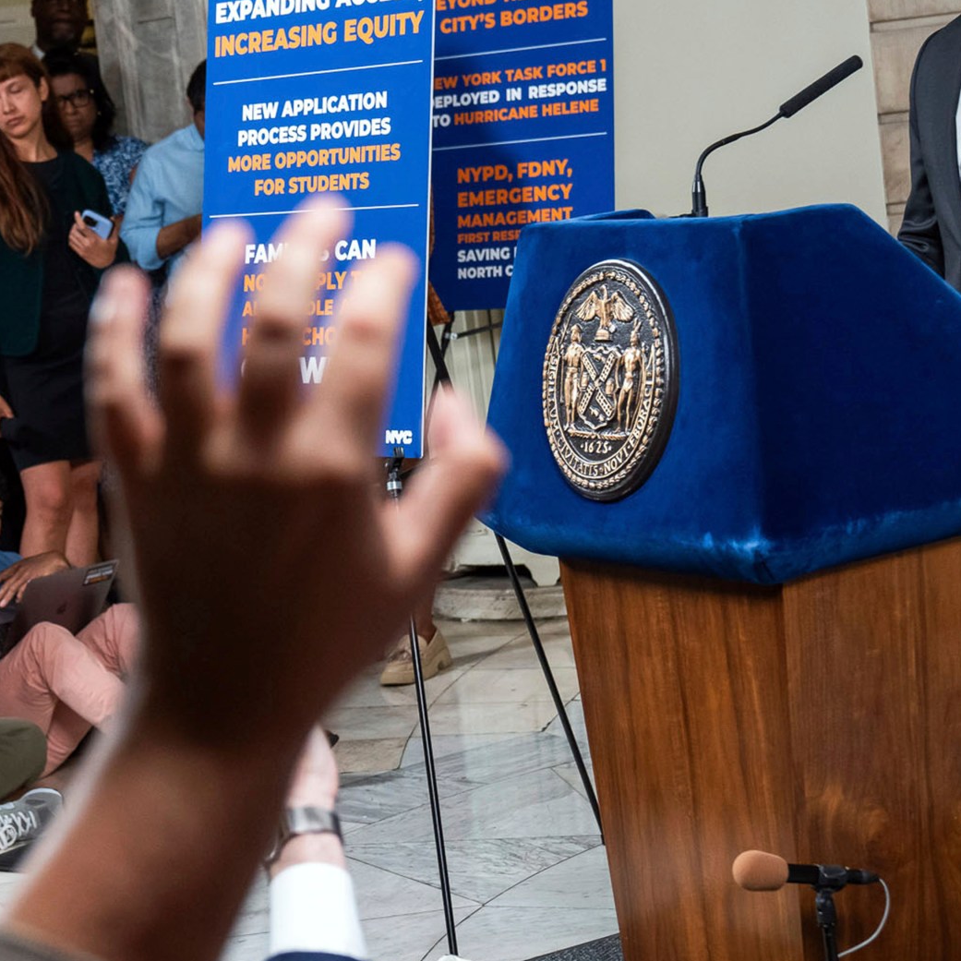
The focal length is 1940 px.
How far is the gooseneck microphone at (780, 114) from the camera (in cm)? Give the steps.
Edges: (689, 215), (855, 54)
Physical size across the view ≈ 34.3 cm
Apparent size = √((855 - 689)² + (215 - 54)²) = 231 px
Depth = focal length × physical size / apparent size = 1940 × 34.3 / 231 = 288.1 cm
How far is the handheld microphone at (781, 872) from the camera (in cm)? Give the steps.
Edges: (731, 874), (877, 874)
Physical size across the view ≈ 15.7 cm
Apparent size = 877 - 731 = 146 px
Depth = focal length × physical size / apparent size = 1940 × 15.7 / 146 = 208.6 cm
